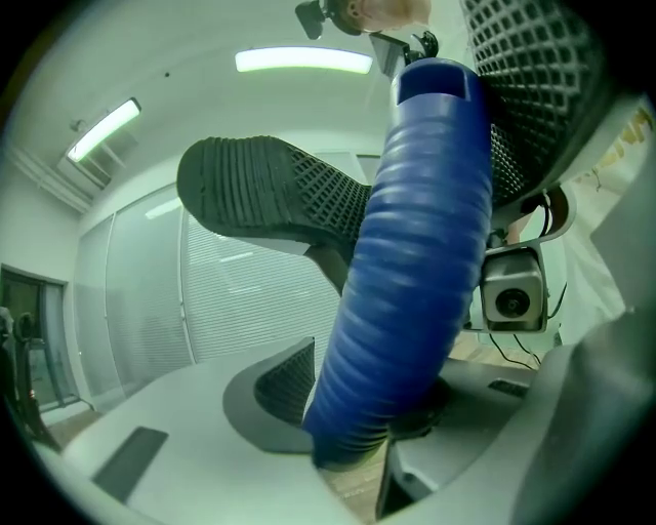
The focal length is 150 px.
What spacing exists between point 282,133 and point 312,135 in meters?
0.35

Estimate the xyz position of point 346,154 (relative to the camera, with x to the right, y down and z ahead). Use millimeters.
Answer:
(183, -1268, 1545)

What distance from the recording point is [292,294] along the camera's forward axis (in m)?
1.17

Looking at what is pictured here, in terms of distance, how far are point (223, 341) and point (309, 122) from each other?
2560mm

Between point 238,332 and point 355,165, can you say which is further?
point 355,165

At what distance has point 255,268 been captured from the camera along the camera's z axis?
1162mm

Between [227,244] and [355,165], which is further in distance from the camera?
[355,165]

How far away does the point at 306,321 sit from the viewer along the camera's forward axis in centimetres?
114.9

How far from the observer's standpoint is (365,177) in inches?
58.74

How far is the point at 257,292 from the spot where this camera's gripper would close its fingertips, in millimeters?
1183

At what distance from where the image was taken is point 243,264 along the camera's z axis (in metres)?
1.15

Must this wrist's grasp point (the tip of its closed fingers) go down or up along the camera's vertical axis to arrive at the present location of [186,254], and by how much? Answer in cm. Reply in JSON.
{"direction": "up", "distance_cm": 14.3}

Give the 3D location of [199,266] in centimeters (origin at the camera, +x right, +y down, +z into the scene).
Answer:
(-110.1, 0.8, 107.0)

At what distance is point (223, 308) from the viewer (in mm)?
1052

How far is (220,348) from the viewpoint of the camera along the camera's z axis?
0.98 m

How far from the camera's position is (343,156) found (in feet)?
5.02

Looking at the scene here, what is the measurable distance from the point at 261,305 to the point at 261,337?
0.26 m

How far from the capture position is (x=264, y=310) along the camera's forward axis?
1116 millimetres

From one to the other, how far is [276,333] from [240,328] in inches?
11.23

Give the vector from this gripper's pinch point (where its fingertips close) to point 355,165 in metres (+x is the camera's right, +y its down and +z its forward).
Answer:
(0.260, -1.154, 1.418)

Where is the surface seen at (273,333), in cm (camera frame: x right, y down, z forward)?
(-44.3, 52.8, 109.1)

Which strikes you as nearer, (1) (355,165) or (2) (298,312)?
(2) (298,312)

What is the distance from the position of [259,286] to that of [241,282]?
15.6cm

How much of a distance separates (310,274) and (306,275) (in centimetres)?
2.6

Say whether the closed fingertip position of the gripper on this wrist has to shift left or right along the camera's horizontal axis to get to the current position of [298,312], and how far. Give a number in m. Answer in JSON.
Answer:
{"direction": "left", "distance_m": 0.256}
